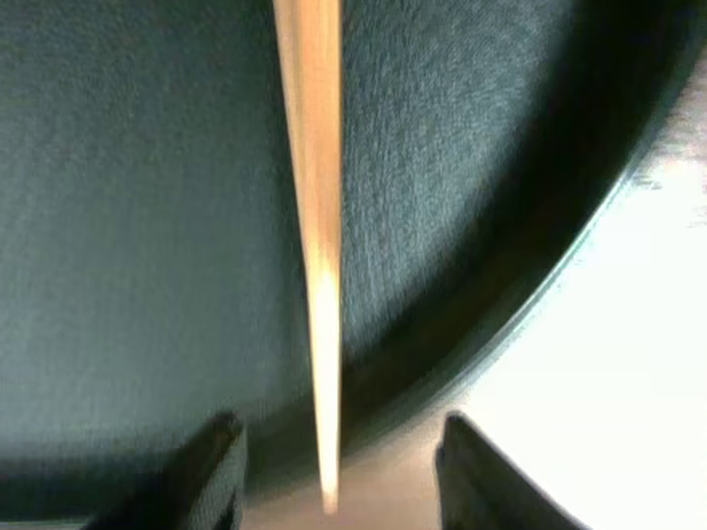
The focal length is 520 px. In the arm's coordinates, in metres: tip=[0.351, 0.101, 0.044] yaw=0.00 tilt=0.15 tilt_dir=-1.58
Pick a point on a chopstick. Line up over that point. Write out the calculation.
Chopstick: pixel (301, 45)
Going straight down, the gripper lands at: (338, 282)
Error right in the picture ≈ -0.007 m
Error up in the picture ≈ 0.058 m
Picture right, in the arm's axes = (cos(yaw), sin(yaw)) = (cos(0.00), sin(0.00)) = (1.000, 0.000)
Picture up, in the arm's axes = (-sin(yaw), cos(yaw)) = (0.000, 1.000)
Move = error right × picture right + error up × picture up = -0.007 × (1.000, 0.000) + 0.058 × (0.000, 1.000) = (-0.007, 0.058) m
New position = tip + move = (0.351, 0.101) + (-0.007, 0.058) = (0.344, 0.159) m
Length of the move = √((-0.007)² + 0.058²) = 0.058 m
Already lined up (within 0.02 m)? 0.058 ≥ 0.02, so no
